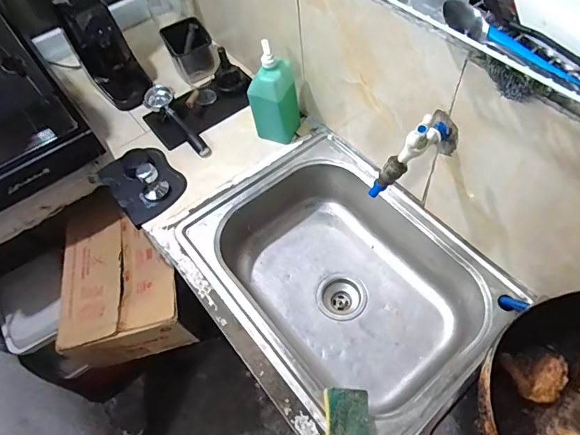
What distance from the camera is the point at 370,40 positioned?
703 mm

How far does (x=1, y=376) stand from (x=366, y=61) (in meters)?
1.177

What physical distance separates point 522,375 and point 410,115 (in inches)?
17.42

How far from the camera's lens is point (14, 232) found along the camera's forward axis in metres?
1.042

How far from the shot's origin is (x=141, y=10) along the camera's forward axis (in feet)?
4.671

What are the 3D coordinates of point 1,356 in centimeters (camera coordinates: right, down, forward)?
(-78.7, 37.9, 116.6)

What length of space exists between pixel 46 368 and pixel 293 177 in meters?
1.003

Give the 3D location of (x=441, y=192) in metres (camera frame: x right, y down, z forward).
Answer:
(0.298, -0.048, 0.795)

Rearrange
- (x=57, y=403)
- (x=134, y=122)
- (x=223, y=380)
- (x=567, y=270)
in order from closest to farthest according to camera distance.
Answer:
(x=567, y=270) < (x=134, y=122) < (x=57, y=403) < (x=223, y=380)

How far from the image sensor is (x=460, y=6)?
1.505 ft

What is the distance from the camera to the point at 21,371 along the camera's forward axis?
1.216 m

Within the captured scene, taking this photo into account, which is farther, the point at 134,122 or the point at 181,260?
the point at 134,122

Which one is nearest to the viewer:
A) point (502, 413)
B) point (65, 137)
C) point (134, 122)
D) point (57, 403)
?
point (502, 413)

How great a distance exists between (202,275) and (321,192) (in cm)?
36.9

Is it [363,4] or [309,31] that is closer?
[363,4]

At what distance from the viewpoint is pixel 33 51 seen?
1.324 m

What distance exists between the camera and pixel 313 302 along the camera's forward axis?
94.2 centimetres

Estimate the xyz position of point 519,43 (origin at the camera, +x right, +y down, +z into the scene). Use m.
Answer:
(0.263, -0.199, 0.461)

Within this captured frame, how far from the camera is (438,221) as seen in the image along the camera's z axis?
832 mm

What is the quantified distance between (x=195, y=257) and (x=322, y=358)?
33.8cm

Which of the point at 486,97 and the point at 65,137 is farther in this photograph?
the point at 65,137

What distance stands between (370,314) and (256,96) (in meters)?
0.545

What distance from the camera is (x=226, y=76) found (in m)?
1.111
